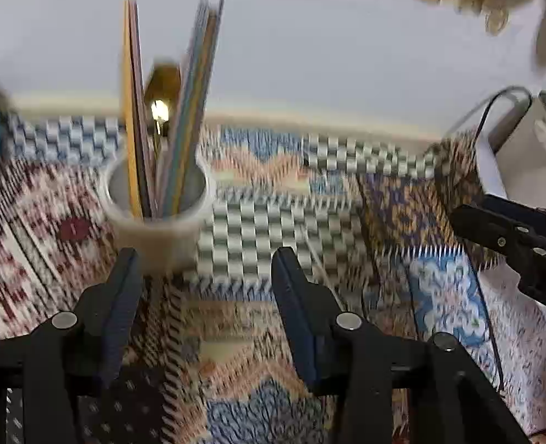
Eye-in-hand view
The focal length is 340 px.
<question>how far past the surface at x=367, y=254 is the surface at x=373, y=190, depth-wise
Round it. Reply in plain English.</question>
<answer>6 centimetres.</answer>
<question>how far past the surface at x=189, y=322 is the surface at x=71, y=161, depth-wise
Round it. Reply in plain English.</question>
<answer>5 centimetres.</answer>
<question>how far past the surface at x=260, y=52 is the surface at x=317, y=205, depth-wise
Round it. Reply in plain English.</question>
<answer>7 centimetres.</answer>
<question>Tell me how far it is between the surface at x=260, y=52 and the surface at x=71, y=161. Round it. Reply in plain English.</question>
<answer>roughly 25 centimetres</answer>
<question>Is the surface at x=86, y=195 less than 13 centimetres from the camera?</question>
<answer>No.</answer>
